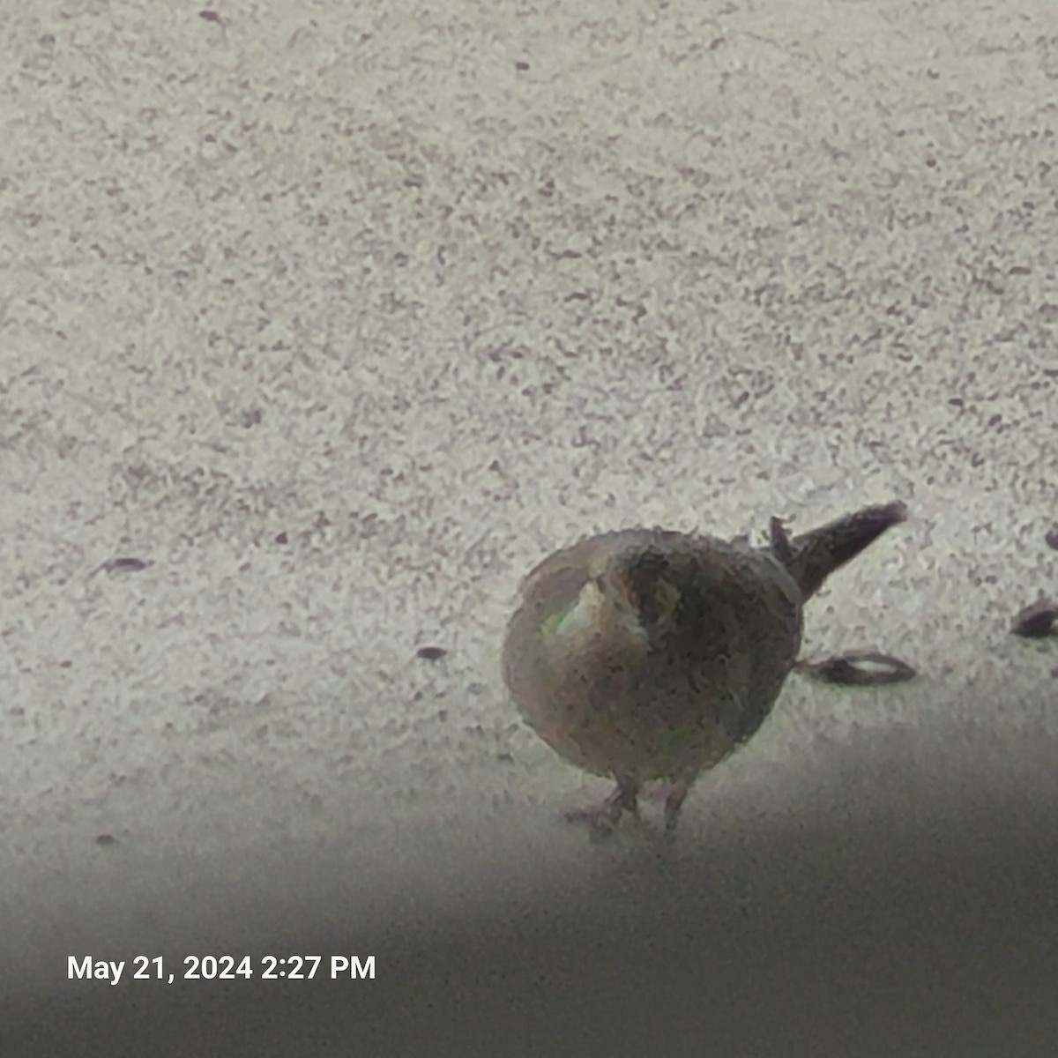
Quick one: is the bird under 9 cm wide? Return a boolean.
true
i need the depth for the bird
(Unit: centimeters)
The bird is at a depth of 60.6 cm.
